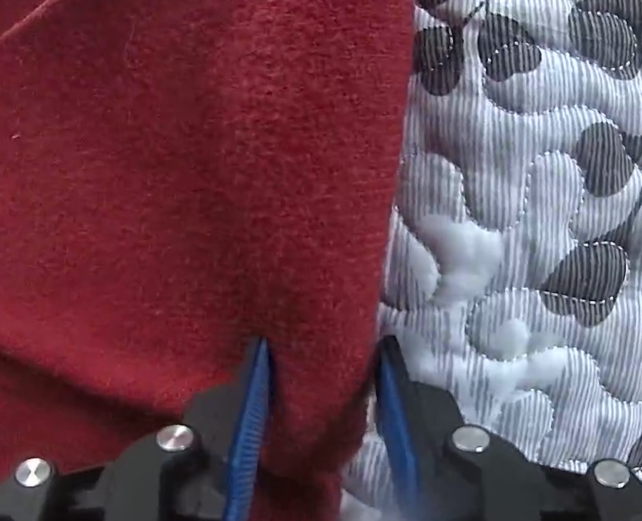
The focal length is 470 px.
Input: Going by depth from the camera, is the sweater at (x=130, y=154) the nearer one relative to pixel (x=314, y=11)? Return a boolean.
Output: false
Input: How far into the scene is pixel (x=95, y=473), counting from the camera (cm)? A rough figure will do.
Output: 7 cm
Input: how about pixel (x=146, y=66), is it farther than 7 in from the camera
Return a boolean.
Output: false
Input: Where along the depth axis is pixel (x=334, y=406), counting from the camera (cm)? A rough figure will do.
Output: 11 cm
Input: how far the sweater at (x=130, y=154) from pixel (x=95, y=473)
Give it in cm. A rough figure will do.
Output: 10 cm
